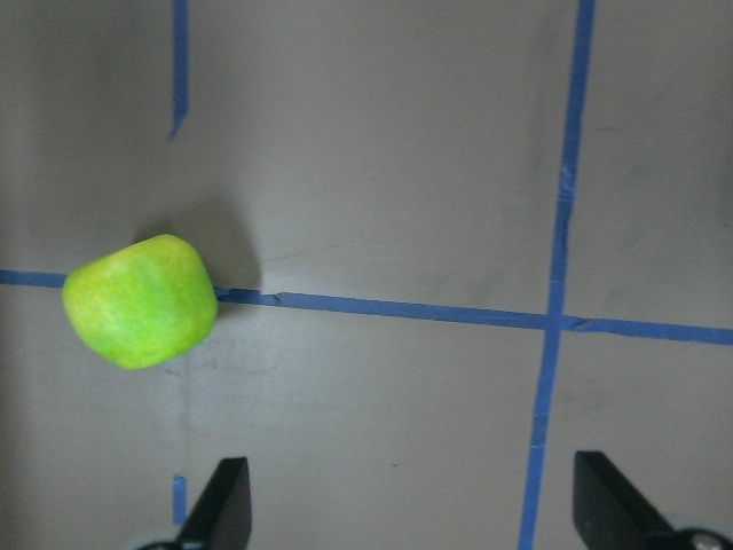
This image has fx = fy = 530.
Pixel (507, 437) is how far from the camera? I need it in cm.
approximately 35.4 centimeters
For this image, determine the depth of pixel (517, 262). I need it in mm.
approximately 333 millimeters
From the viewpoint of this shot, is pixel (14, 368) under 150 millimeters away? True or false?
false
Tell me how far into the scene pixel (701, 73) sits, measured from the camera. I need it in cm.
approximately 30.4 centimeters
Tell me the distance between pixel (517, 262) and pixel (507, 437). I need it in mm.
approximately 117 millimeters
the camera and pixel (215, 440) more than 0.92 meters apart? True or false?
false
